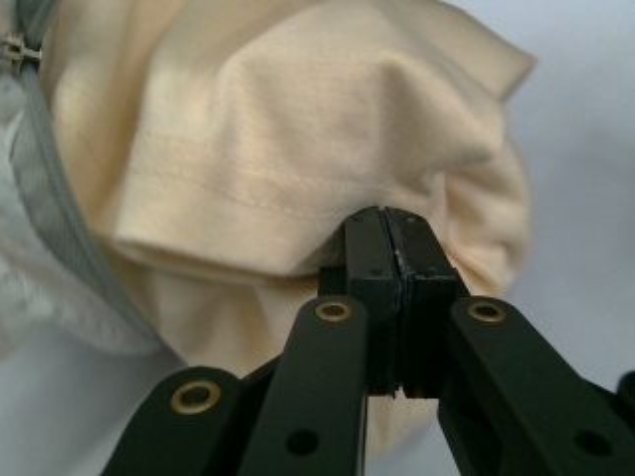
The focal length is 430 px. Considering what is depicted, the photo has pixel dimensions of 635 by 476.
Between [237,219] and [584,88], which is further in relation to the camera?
[584,88]

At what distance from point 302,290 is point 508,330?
0.160ft

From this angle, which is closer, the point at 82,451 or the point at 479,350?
the point at 479,350

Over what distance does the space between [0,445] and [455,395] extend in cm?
12.7

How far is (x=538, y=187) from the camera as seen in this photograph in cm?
19.9

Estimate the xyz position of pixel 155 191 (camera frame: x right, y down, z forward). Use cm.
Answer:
(-3.3, -1.0, 9.1)

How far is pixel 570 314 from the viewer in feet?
0.558

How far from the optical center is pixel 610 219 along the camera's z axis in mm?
196

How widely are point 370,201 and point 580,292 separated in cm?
12.7

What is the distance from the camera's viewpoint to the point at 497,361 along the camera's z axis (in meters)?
0.059

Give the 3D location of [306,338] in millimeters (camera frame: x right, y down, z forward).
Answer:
(-2, 15, 67)

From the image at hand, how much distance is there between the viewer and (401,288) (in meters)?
0.080

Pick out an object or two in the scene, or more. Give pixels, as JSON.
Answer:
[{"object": "grey zipper", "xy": [68, 233]}, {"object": "cream garment", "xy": [316, 127]}]

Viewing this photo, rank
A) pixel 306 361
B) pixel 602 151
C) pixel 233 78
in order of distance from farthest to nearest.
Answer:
pixel 602 151, pixel 233 78, pixel 306 361

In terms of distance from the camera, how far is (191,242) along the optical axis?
90 millimetres

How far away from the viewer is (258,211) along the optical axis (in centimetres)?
9.3

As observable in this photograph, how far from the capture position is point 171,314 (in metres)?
0.107

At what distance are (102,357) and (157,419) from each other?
9.1cm
